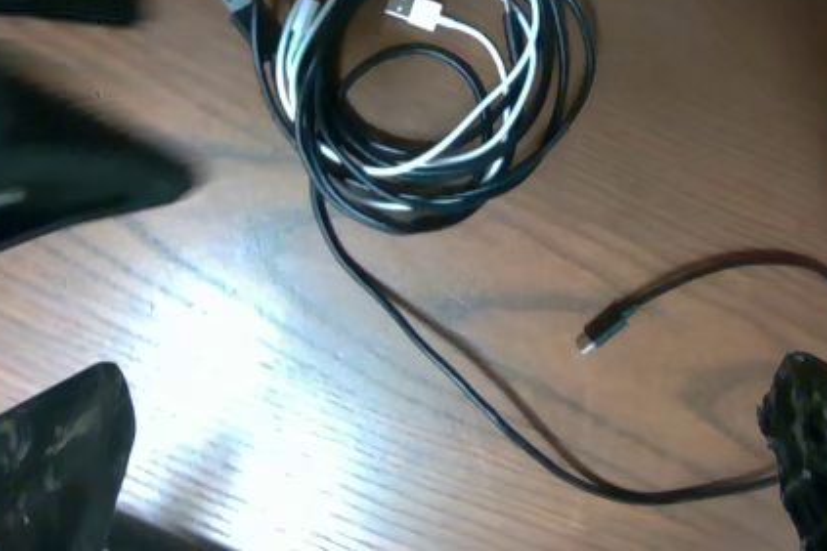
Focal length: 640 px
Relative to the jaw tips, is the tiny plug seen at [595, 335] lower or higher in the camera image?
higher
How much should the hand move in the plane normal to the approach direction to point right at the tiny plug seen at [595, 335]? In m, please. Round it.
0.08 m to the right; 0.13 m down
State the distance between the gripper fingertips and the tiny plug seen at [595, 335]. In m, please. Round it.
about 0.24 m
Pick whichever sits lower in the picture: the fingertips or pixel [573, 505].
pixel [573, 505]
